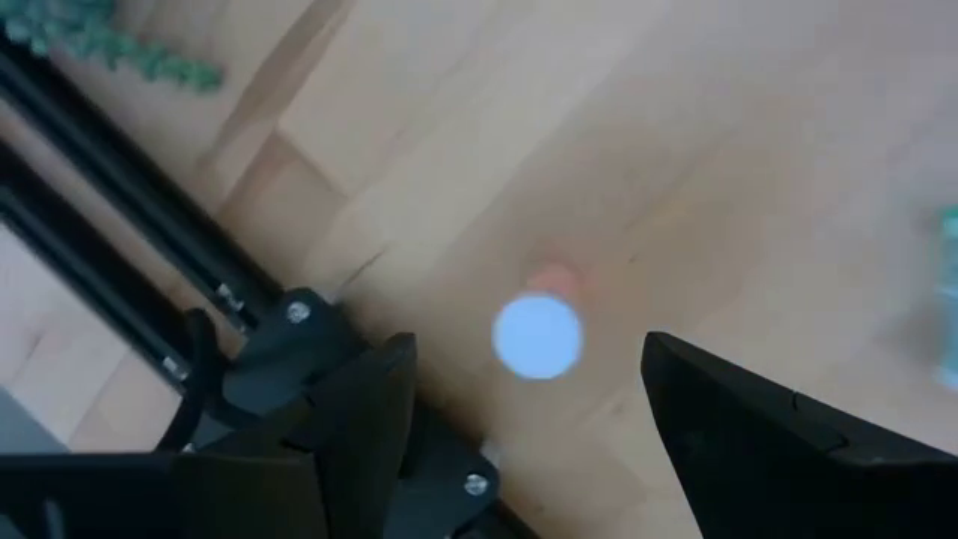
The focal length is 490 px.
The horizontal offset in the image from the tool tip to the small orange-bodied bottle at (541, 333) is 0.7 cm to the right.
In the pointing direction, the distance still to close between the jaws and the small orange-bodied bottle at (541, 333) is 3.6 cm.
